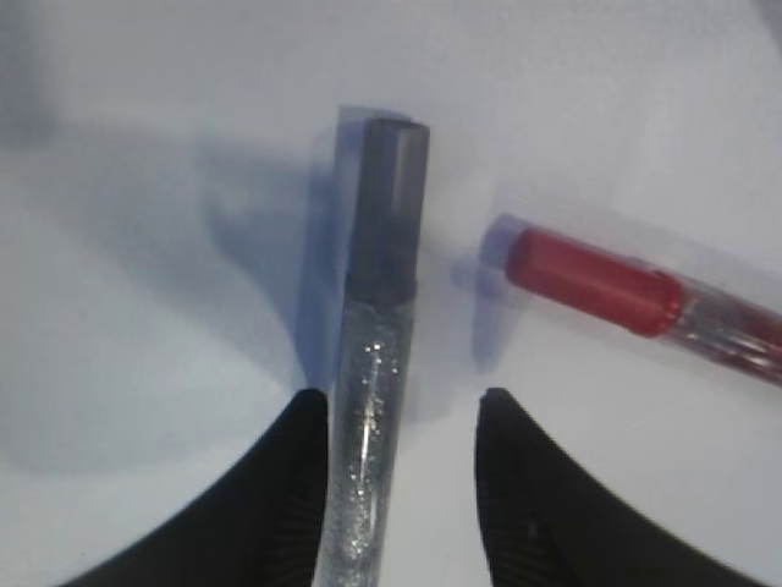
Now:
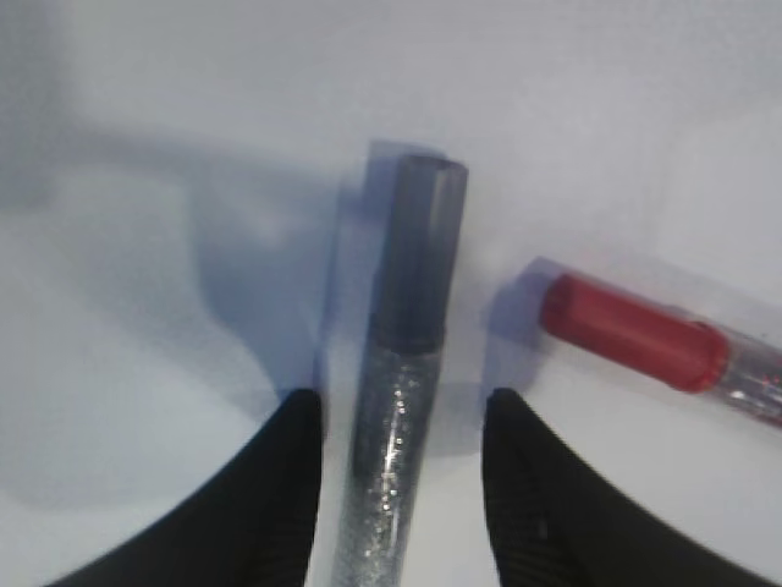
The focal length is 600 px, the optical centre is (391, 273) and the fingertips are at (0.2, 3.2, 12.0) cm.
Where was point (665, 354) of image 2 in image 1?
[623, 299]
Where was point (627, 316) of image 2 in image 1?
[586, 265]
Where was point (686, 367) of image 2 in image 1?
[643, 312]
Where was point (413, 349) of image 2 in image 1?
[386, 301]
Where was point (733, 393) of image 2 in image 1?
[690, 335]
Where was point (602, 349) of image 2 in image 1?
[566, 297]
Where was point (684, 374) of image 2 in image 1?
[642, 319]
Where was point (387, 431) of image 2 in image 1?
[365, 391]
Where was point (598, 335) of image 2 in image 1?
[561, 285]
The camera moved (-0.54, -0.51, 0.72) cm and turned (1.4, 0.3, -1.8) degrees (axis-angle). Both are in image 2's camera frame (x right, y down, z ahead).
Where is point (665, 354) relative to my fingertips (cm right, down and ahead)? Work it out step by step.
In image 1: (623, 299)
Lens distortion: small
Corrected for the turn = (623, 299) rotated by (-1.4, -0.3, 1.8) degrees = (619, 321)
Parallax in x = 619 - 665 = -46 px
Pixels from centre = 619 - 391 = 228 px
Depth = (focal length * move right - pixels from centre * move ahead) / parallax = (600 * (-0.54) - 228 * 0.72) / (-46) = (-324 - 164.16) / (-46) = -488.16 / (-46) = 10.6 cm
Right of the camera = (x - centre x) * depth / focal length = (665 - 391) * 10.6 / 600 = 4.8 cm
Down from the camera = (y - centre y) * depth / focal length = (354 - 273) * 10.6 / 600 = 1.4 cm
Offset = (right, down, depth) - fingertips = (4.8, 1.4, 10.6) - (0.2, 3.2, 12.0) = (4.6, -1.8, -1.4) cm
Would closing now pinch that exact spot? no
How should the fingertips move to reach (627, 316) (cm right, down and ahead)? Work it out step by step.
In image 1: (586, 265)
Lens distortion: small
Corrected for the turn = (586, 265) rotated by (-1.4, -0.3, 1.8) degrees = (582, 286)
Parallax in x = 582 - 627 = -45 px
Pixels from centre = 582 - 391 = 191 px
Depth = (focal length * move right - pixels from centre * move ahead) / parallax = (600 * (-0.54) - 191 * 0.72) / (-45) = (-324 - 137.52) / (-45) = -461.52 / (-45) = 10.3 cm
Right of the camera = (x - centre x) * depth / focal length = (627 - 391) * 10.3 / 600 = 4.1 cm
Down from the camera = (y - centre y) * depth / focal length = (316 - 273) * 10.3 / 600 = 0.7 cm
Offset = (right, down, depth) - fingertips = (4.1, 0.7, 10.3) - (0.2, 3.2, 12.0) = (3.9, -2.5, -1.7) cm
Would closing now pinch that exact spot? no
